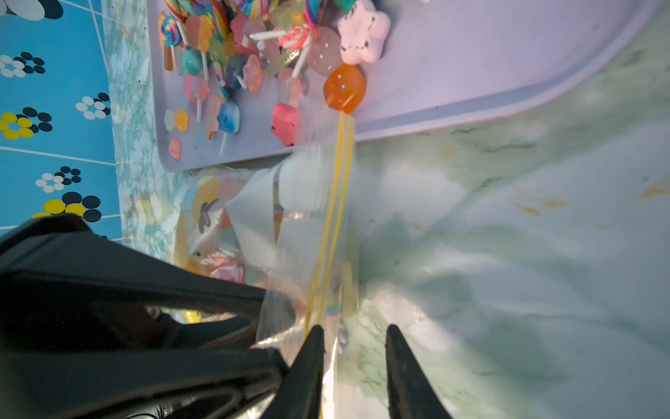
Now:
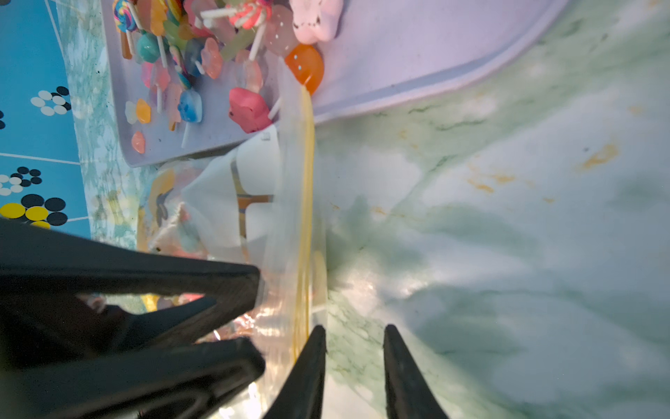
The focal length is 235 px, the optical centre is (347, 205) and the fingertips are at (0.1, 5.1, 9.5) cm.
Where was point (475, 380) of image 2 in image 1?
[515, 403]
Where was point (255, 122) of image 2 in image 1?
[295, 137]
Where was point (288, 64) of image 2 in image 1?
[331, 83]
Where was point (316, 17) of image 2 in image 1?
[365, 41]
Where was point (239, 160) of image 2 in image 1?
[281, 176]
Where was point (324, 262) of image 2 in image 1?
[355, 274]
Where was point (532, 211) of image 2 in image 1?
[582, 236]
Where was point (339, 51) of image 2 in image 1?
[382, 72]
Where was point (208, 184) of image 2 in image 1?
[251, 197]
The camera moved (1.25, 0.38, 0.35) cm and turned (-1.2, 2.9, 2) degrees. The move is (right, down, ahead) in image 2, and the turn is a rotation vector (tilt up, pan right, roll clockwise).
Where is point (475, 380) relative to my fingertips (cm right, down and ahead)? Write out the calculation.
In image 1: (515, 403)
Lens distortion: small
Corrected for the turn = (515, 403) rotated by (1.2, -2.9, -2) degrees = (501, 383)
Parallax in x = 501 - 475 = 26 px
Pixels from centre = 501 - 347 = 154 px
Depth = (focal length * move right - pixels from centre * move ahead) / parallax = (235 * 1.25 - 154 * 0.35) / 26 = (293.75 - 53.9) / 26 = 239.85 / 26 = 9.2 cm
Right of the camera: about 5.0 cm
Down from the camera: about 6.5 cm
Offset = (right, down, depth) - fingertips = (5.0, 6.5, 9.2) - (0.1, 5.1, 9.5) = (4.9, 1.4, -0.3) cm
Between the fingers? maybe
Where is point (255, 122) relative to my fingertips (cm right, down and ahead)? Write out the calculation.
In image 1: (295, 137)
Lens distortion: small
Corrected for the turn = (295, 137) rotated by (1.2, -2.9, -2) degrees = (280, 133)
Parallax in x = 280 - 255 = 25 px
Pixels from centre = 280 - 347 = -67 px
Depth = (focal length * move right - pixels from centre * move ahead) / parallax = (235 * 1.25 - (-67) * 0.35) / 25 = (293.75 - (-23.45)) / 25 = 317.2 / 25 = 12.7 cm
Right of the camera: about -5.0 cm
Down from the camera: about -4.2 cm
Offset = (right, down, depth) - fingertips = (-5.0, -4.2, 12.7) - (0.1, 5.1, 9.5) = (-5.1, -9.3, 3.2) cm
Between the fingers? no
